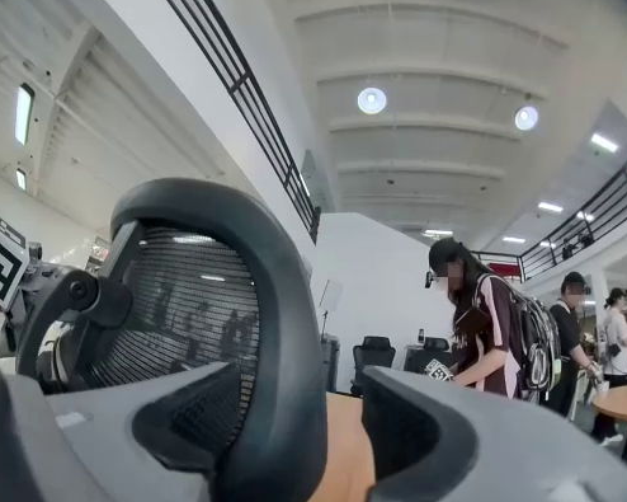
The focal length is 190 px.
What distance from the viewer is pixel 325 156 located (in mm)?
4268

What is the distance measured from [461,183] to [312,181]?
179.30 inches

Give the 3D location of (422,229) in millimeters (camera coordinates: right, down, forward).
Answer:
(4382, -924, 7285)

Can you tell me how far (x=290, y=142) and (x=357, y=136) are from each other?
95.27 inches

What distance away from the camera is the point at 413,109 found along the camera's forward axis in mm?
3686

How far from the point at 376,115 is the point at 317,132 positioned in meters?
1.63

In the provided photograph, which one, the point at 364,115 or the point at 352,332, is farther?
the point at 364,115

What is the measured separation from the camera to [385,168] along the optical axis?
5.30m

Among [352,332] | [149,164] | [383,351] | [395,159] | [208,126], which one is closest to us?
[208,126]

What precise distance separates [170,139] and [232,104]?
27.86 inches

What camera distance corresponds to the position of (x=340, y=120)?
4276mm

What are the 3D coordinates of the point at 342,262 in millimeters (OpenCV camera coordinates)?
(525, 206, 3491)

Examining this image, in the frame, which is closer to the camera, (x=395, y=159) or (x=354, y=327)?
(x=354, y=327)

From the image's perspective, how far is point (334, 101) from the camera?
385.7 cm

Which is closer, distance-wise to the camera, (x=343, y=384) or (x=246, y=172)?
(x=246, y=172)

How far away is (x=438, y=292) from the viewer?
284.3cm

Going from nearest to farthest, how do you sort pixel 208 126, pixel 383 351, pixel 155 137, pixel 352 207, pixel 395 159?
pixel 208 126 < pixel 155 137 < pixel 383 351 < pixel 395 159 < pixel 352 207

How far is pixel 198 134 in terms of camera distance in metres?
1.20

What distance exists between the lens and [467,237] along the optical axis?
22.770 feet

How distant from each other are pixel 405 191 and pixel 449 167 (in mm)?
1559

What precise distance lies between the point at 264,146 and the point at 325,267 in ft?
7.43

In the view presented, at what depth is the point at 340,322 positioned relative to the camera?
305.9 cm

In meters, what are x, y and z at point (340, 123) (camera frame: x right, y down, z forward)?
(0.706, -3.165, 4.373)
